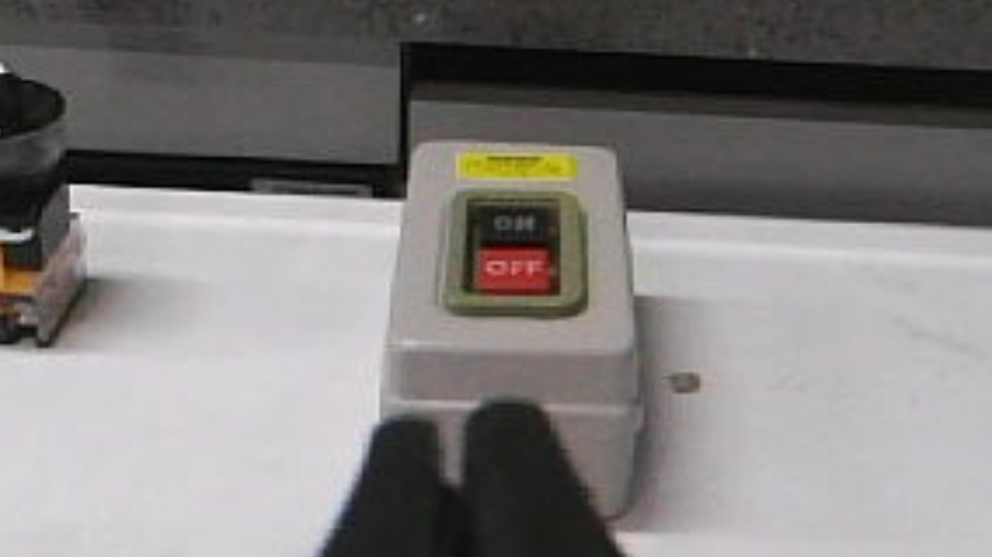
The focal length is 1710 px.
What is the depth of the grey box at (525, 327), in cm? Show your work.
Actual span: about 5.7 cm
Edge pixels: (389, 318), (639, 336)
Span in pixels = sqrt((639 - 389)^2 + (336 - 318)^2) = 251 px
Distance from the camera = focal length * actual span / span in pixels = 1710 * 5.7 / 251 = 38.8 cm
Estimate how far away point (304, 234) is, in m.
0.521
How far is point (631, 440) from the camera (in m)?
0.393
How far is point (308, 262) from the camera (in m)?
0.506
